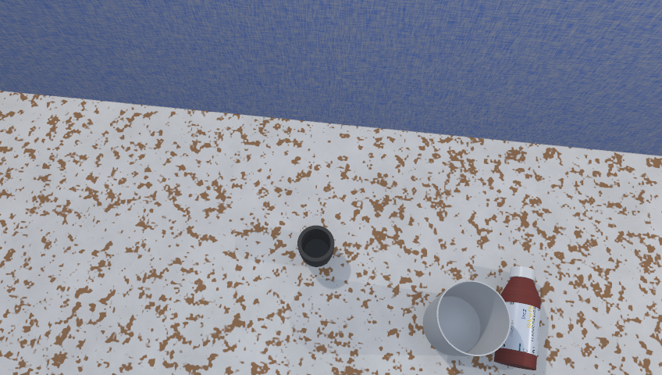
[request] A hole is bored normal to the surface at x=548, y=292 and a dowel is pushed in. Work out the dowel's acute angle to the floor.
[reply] about 90 deg
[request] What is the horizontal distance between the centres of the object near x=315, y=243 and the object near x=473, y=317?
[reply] about 19.6 cm
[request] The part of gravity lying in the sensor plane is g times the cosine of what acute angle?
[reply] about 69 deg
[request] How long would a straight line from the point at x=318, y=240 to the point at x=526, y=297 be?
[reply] about 26.7 cm
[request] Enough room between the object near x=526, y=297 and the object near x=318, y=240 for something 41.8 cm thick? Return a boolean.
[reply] false
